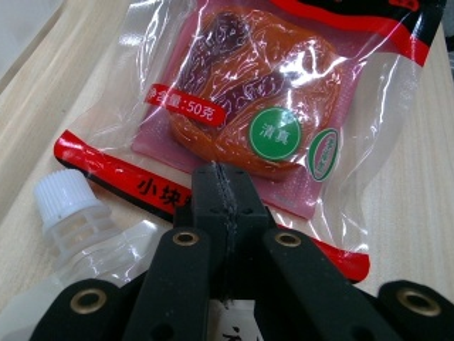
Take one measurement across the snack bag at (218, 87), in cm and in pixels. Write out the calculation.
Actual span ≈ 13.5 cm
Endpoints: (105, 55), (394, 139)
Span in pixels = √((394 − 105)² + (139 − 55)²) = 301 px
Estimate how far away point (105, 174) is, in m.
0.108
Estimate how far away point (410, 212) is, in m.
0.120
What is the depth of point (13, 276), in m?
0.099
